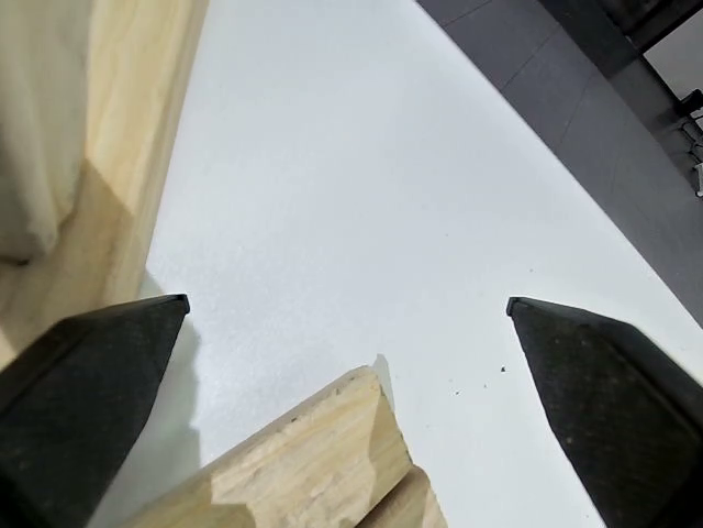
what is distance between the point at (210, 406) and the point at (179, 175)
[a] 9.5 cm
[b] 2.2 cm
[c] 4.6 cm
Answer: a
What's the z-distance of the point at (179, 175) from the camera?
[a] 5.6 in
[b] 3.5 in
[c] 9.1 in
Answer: a
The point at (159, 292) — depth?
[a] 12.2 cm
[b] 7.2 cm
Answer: a
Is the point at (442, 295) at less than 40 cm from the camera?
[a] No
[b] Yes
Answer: b
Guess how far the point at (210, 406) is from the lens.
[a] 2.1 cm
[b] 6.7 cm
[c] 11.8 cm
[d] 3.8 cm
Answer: c
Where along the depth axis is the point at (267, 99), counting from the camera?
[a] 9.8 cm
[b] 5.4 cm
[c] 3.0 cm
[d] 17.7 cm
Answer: d
